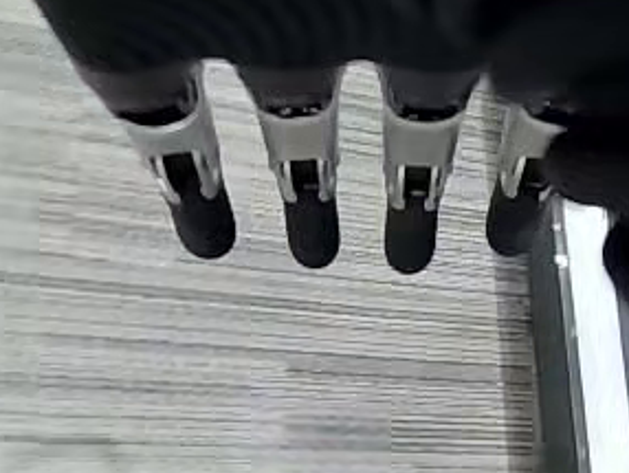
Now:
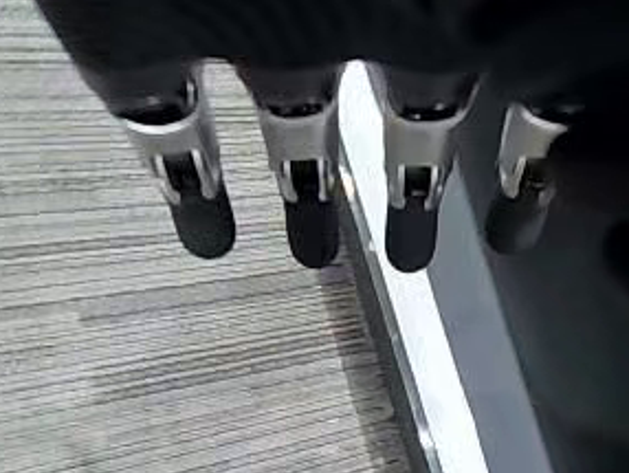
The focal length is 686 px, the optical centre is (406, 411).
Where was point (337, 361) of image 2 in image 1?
[503, 459]
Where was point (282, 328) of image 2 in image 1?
[459, 416]
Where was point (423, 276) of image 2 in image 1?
[621, 399]
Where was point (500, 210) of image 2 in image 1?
on the gripper
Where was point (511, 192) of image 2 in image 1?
on the gripper
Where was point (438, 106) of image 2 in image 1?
on the gripper
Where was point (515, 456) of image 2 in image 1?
out of view
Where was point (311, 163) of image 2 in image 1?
on the gripper
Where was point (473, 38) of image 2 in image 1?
on the gripper
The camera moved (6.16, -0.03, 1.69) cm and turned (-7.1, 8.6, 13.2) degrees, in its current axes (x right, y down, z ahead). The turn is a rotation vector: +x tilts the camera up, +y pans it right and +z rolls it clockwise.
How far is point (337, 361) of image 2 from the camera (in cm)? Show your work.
In image 1: (503, 459)
Lens distortion: small
Without the rotation = (503, 459) rotated by (7.1, -8.6, -13.2) degrees = (399, 363)
Disparity in x = 399 - 337 = 62 px
Pixels from centre = 399 - 406 = -7 px
Depth = (focal length × move right - pixels from centre × move ahead) / disparity = (686 × 6.16 - (-7) × 1.69) / 62 = (4225.76 - (-11.83)) / 62 = 4237.59 / 62 = 68.3 cm
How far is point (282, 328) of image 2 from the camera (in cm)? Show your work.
In image 1: (459, 416)
Lens distortion: small
Without the rotation = (459, 416) rotated by (7.1, -8.6, -13.2) degrees = (347, 331)
Disparity in x = 347 - 282 = 65 px
Pixels from centre = 347 - 406 = -59 px
Depth = (focal length × move right - pixels from centre × move ahead) / disparity = (686 × 6.16 - (-59) × 1.69) / 65 = (4225.76 - (-99.71)) / 65 = 4325.47 / 65 = 66.5 cm
